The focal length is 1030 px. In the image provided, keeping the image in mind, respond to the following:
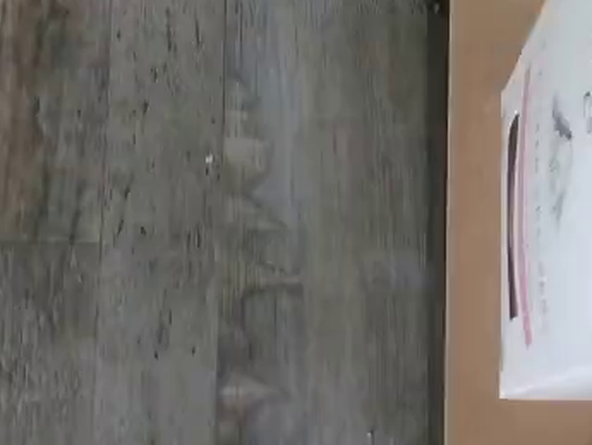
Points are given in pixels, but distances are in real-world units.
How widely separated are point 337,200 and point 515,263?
0.465ft

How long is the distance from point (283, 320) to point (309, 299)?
15 mm

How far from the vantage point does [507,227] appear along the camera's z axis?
365 mm

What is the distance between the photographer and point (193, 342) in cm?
45.8

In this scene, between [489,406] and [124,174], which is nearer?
[489,406]

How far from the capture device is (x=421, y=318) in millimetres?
461

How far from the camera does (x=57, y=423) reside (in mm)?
450

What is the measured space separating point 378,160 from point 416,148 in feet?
0.060

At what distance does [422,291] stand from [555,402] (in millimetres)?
98

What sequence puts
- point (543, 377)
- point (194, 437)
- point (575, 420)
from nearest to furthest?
point (543, 377)
point (575, 420)
point (194, 437)

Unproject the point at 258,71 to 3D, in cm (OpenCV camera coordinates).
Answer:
(-1.8, -7.0, 48.7)

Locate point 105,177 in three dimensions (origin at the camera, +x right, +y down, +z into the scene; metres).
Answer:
(-0.087, -0.020, 0.475)

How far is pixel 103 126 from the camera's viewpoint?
0.480 m

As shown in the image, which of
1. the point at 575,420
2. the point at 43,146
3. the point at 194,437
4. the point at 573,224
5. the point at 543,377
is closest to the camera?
the point at 573,224

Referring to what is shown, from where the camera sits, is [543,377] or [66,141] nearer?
[543,377]

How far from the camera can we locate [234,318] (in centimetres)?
46.1

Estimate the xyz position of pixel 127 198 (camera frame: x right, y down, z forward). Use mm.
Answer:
(-77, -11, 472)

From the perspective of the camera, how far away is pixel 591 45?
257mm

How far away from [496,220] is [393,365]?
0.094 m

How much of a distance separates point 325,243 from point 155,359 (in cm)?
9.3

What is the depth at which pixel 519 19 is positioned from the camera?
1.363 feet

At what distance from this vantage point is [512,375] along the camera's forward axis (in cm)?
35.9

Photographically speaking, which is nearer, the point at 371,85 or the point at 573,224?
the point at 573,224
